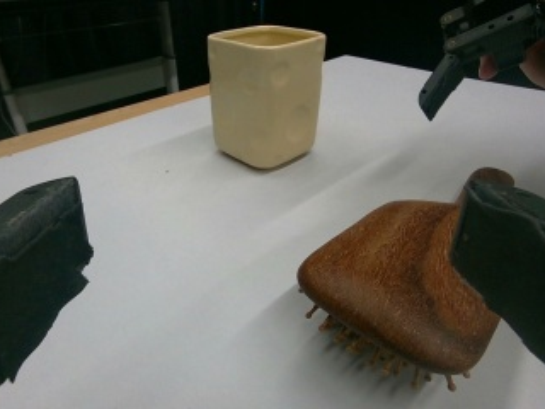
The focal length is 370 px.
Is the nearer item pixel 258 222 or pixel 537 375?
pixel 537 375

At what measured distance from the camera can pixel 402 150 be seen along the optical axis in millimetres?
389

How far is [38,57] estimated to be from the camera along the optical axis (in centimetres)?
142.5

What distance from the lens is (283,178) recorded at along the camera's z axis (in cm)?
33.7

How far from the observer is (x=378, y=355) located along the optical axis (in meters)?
0.190

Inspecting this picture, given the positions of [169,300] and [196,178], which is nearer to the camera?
[169,300]

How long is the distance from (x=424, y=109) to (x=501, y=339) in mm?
162

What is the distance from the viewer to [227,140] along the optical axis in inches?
13.64

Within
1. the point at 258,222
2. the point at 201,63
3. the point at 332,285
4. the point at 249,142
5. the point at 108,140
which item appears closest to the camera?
the point at 332,285

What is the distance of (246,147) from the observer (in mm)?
333

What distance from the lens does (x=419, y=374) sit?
0.183 meters

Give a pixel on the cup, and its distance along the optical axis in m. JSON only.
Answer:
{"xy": [268, 94], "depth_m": 0.296}

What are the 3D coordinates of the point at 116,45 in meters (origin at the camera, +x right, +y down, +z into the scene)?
(-0.706, -0.721, 1.614)

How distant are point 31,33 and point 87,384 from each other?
1.651 m

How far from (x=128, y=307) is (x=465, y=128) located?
1.346ft

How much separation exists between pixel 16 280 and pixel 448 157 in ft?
1.283

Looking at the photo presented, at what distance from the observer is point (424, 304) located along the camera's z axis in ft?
0.535

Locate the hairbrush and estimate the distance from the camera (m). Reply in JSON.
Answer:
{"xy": [394, 288], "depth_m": 0.171}

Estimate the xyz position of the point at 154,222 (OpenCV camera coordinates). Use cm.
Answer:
(-9.1, 1.4, 27.7)
